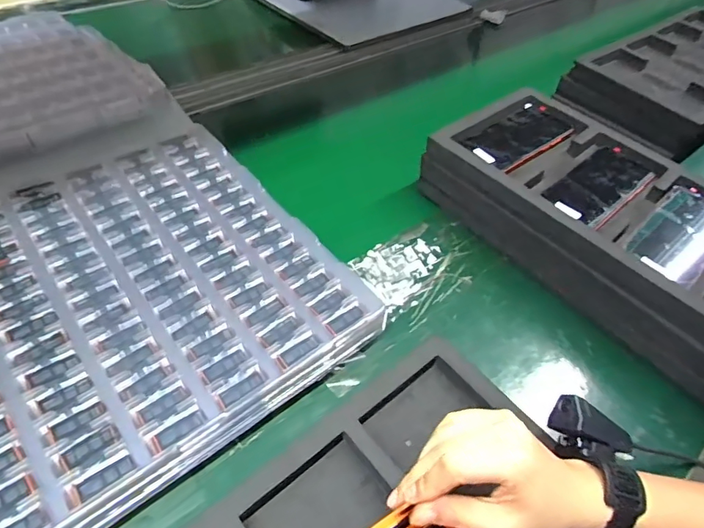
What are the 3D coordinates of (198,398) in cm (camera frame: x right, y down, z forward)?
(-12.4, 11.1, 40.8)

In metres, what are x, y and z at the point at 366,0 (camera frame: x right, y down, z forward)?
(0.042, -0.677, 1.206)

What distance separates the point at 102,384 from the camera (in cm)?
41.0

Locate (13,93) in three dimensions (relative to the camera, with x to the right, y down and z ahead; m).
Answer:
(-0.459, -0.233, 0.688)

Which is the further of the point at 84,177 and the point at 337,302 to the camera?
the point at 84,177

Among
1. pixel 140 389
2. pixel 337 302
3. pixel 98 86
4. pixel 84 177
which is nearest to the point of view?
pixel 140 389

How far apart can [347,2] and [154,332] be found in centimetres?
103.8

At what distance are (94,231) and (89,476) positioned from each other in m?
0.264

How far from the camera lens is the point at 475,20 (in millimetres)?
1169

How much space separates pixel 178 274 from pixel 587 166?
495mm

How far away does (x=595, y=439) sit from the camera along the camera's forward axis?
14.41 inches

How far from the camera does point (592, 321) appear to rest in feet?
1.689

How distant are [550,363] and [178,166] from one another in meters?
0.500

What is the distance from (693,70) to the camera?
2.670 feet

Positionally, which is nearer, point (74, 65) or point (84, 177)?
point (84, 177)

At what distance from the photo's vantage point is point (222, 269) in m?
0.507

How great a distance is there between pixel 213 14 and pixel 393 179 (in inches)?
37.29

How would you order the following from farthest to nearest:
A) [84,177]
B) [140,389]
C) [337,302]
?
[84,177] > [337,302] > [140,389]

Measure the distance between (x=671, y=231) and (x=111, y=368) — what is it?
583 mm

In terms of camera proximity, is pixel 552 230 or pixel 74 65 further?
pixel 74 65

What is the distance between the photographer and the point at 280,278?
1.628 feet

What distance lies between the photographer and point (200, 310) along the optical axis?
467mm

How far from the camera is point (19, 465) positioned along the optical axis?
37.2 centimetres
